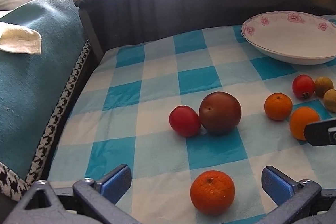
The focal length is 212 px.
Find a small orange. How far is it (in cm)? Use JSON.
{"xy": [212, 192], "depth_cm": 14.5}
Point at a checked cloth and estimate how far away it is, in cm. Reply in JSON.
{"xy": [149, 148], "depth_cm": 21.7}
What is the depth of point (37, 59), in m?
0.22
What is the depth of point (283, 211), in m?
0.07
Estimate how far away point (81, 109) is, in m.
0.28
